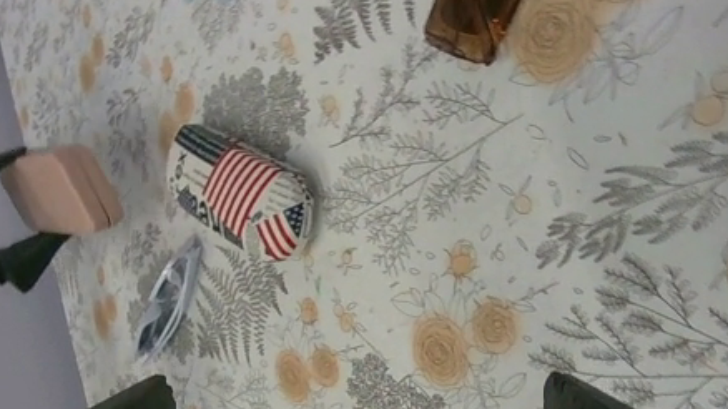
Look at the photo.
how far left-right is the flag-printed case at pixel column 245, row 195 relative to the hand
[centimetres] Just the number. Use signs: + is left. +7.3
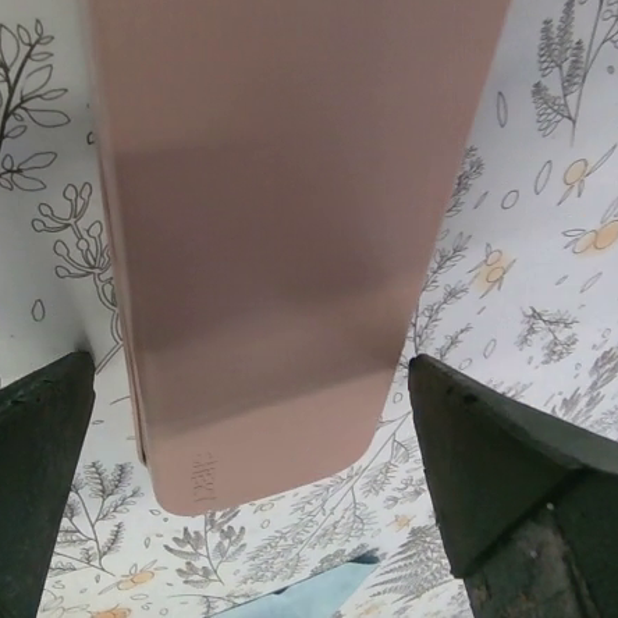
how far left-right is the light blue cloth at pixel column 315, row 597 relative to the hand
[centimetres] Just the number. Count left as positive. -3.9
